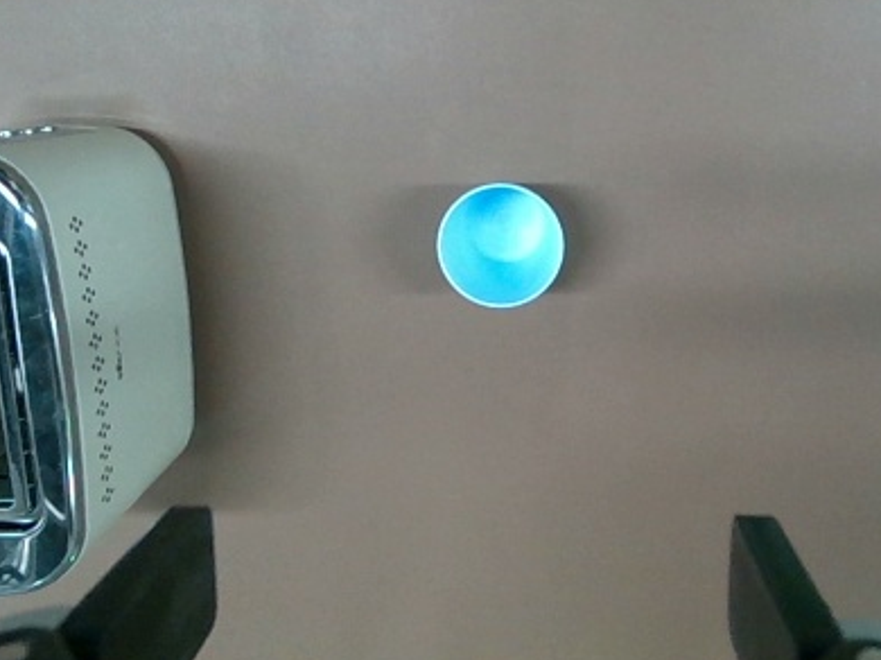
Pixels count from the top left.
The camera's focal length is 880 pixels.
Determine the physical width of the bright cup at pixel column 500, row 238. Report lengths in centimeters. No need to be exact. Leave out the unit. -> 8
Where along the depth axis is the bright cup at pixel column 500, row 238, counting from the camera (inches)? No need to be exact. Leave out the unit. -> 24
